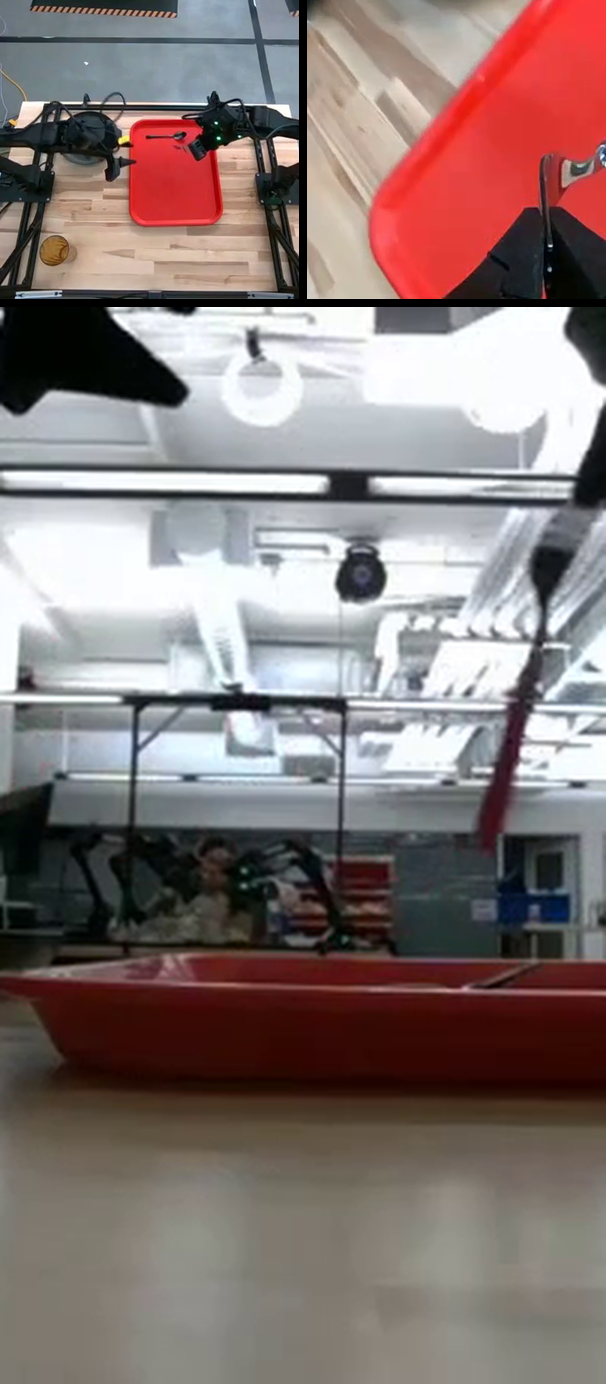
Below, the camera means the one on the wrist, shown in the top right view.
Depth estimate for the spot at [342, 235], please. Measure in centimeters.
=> I'd estimate 48.5 centimeters.
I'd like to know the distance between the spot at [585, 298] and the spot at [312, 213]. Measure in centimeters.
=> Just about 50.6 centimeters.
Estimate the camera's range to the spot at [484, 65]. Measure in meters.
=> Roughly 0.398 meters from the viewpoint.
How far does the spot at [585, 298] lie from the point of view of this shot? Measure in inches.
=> The depth is 2.5 inches.
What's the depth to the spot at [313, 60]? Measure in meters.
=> Maybe 0.581 meters.
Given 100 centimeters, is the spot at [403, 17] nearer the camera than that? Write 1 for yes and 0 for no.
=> 1
